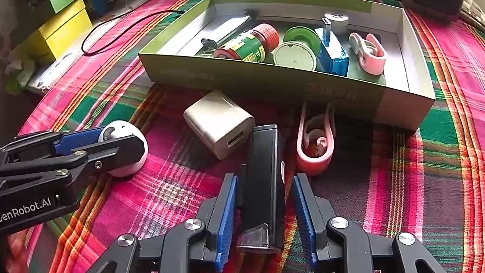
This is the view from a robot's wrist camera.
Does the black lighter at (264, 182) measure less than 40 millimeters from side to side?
yes
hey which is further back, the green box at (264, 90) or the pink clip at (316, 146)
Of the green box at (264, 90) and the pink clip at (316, 146), the one sitting further away is the green box.
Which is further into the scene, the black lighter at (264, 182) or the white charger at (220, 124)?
Of the black lighter at (264, 182) and the white charger at (220, 124), the one sitting further away is the white charger.
